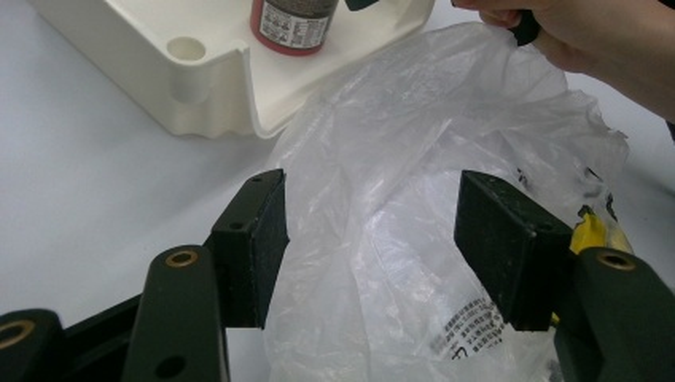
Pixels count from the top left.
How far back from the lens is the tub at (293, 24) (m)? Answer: Close to 0.252m.
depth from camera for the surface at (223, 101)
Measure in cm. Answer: 18.3cm or so.
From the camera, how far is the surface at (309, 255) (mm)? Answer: Estimated at 195mm.
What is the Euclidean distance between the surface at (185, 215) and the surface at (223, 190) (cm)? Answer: The distance is about 2.6cm.
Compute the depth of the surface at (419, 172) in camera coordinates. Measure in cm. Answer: The depth is 25.1cm.
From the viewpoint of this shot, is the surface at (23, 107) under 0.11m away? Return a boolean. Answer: false
